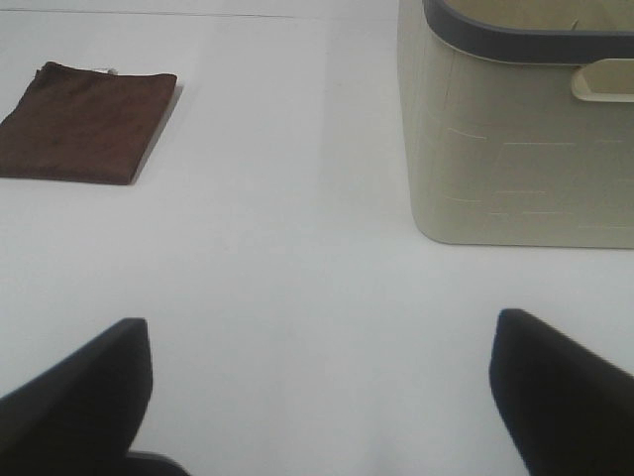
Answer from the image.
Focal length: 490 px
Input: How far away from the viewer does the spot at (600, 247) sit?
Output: roughly 409 mm
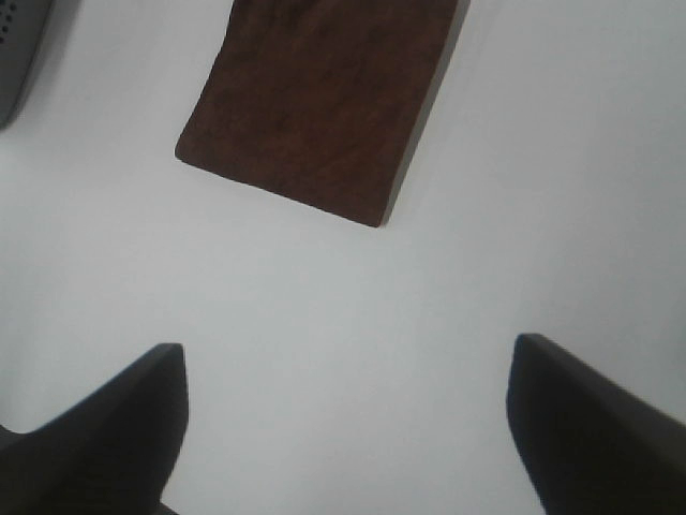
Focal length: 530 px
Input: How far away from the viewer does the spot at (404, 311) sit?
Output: roughly 330 mm
